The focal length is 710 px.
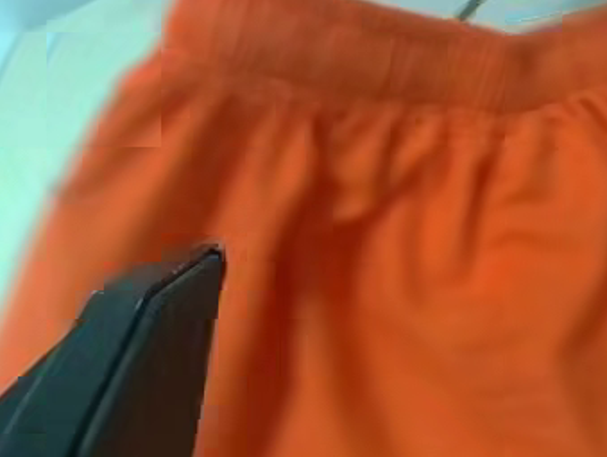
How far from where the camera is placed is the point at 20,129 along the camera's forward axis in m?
0.768

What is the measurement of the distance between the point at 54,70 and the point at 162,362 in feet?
2.598

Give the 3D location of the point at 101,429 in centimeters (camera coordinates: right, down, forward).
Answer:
(-1.8, 1.8, 6.6)

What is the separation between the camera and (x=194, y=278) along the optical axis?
0.303ft

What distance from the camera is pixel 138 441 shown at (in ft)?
0.240

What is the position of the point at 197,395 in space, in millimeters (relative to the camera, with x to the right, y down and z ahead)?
(-14, 22, 93)

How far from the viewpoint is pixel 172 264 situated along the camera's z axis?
9.4 cm

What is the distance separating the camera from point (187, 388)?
3.48 inches

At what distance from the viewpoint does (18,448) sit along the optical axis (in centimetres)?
6.4

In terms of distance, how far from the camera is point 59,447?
63mm

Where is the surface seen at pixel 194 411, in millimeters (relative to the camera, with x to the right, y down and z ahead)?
(-14, 23, 91)

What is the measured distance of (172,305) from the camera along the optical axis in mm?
84

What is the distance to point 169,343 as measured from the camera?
3.23 inches
